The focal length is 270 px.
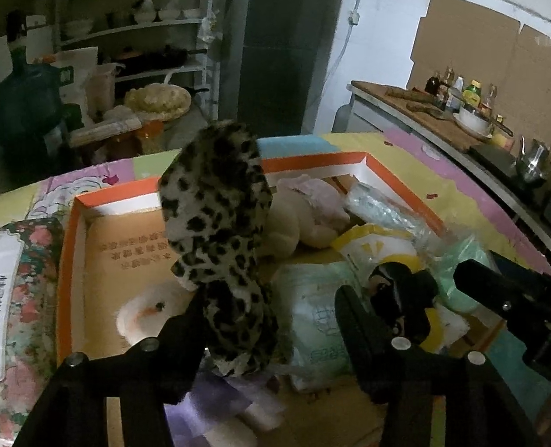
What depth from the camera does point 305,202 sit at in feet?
0.635

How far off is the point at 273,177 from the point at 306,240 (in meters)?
0.086

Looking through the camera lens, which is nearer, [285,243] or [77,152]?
[285,243]

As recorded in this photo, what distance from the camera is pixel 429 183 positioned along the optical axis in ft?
1.071

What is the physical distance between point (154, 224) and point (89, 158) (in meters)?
0.734

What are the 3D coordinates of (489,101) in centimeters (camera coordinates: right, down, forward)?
(101.9, -58.2, 87.9)

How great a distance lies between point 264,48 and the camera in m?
1.485

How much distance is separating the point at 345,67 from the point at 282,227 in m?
1.947

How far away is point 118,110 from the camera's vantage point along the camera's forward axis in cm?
91.6

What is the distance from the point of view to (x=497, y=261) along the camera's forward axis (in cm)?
14.7

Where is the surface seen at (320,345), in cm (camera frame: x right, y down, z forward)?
(2.2, 6.1, 12.5)

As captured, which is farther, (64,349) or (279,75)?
(279,75)

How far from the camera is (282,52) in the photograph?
5.156 ft

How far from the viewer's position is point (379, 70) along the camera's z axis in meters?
1.440

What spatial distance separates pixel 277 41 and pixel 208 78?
0.611 meters

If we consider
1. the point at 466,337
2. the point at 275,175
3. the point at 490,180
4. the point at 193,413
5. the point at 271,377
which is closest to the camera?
the point at 193,413

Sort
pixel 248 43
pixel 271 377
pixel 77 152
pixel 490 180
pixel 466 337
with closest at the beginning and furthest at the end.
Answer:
pixel 271 377
pixel 466 337
pixel 490 180
pixel 77 152
pixel 248 43

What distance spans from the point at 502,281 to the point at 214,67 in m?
2.130

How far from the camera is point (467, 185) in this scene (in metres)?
0.339

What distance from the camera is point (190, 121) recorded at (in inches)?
40.09

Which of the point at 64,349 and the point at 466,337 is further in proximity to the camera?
the point at 466,337

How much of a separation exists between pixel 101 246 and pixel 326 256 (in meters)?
0.176

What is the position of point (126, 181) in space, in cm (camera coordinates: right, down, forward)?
(-15.6, -4.4, 24.9)
